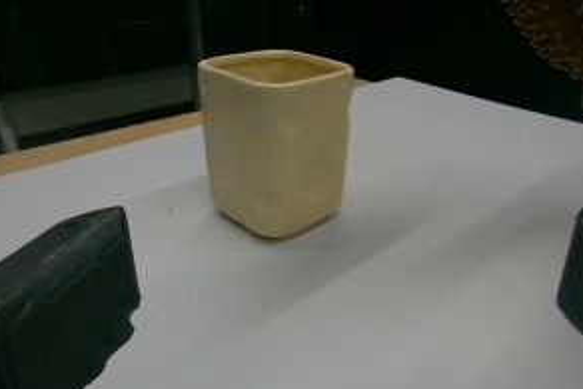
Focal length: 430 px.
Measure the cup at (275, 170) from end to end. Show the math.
True size ≈ 13.7 cm
Edges: (275, 50), (275, 236)
Size in the image = 236 - 50 = 186 px
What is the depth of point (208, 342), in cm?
22.5
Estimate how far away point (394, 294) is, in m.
0.265
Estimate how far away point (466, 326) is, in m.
0.246
